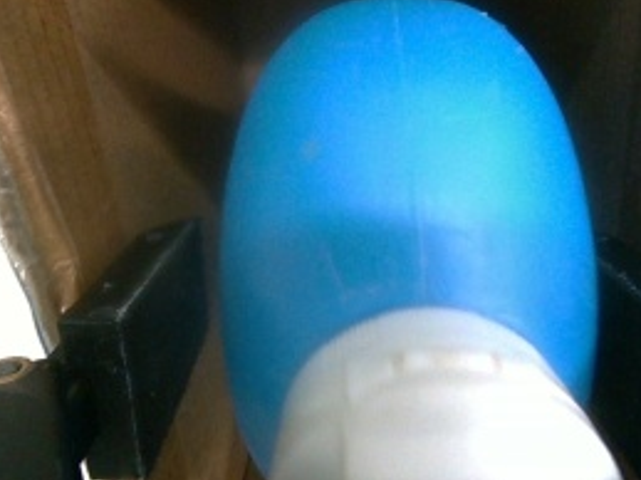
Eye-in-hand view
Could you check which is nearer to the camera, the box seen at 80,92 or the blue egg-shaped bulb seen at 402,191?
blue egg-shaped bulb
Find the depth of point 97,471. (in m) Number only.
0.071
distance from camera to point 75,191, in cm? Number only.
8.2
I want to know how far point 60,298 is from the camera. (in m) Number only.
0.067
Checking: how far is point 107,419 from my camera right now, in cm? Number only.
6.9
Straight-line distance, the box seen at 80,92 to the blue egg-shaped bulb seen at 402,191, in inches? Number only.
2.2
